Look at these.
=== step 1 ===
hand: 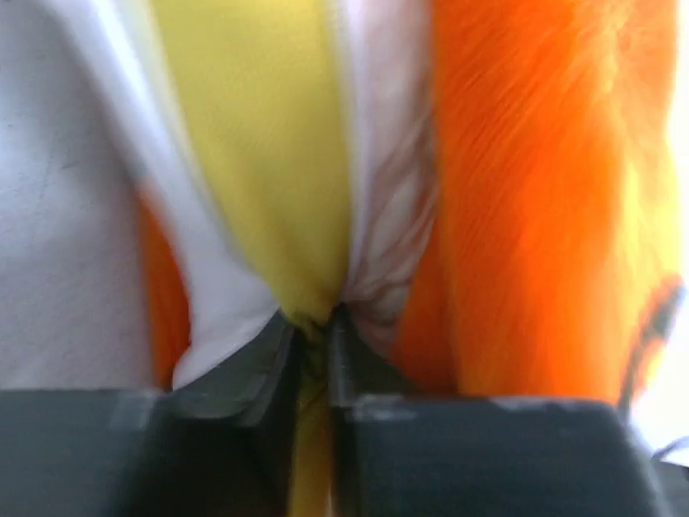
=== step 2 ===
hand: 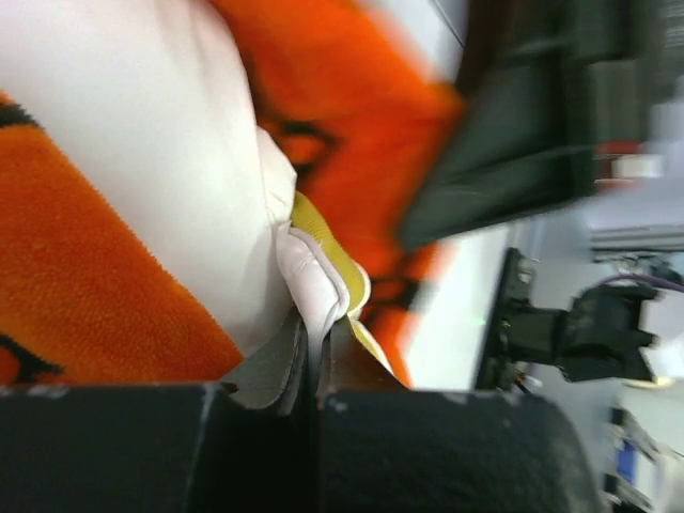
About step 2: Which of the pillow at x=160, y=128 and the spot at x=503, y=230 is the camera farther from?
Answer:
the spot at x=503, y=230
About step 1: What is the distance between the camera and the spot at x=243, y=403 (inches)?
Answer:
2.7 in
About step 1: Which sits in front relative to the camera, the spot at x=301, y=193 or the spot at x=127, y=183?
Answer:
the spot at x=301, y=193
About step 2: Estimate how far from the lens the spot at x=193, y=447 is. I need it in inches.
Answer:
1.2 in
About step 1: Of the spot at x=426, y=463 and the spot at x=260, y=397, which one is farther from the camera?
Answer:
the spot at x=260, y=397
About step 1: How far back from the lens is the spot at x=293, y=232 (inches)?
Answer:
4.9 in
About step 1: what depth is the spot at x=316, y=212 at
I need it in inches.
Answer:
4.9 in
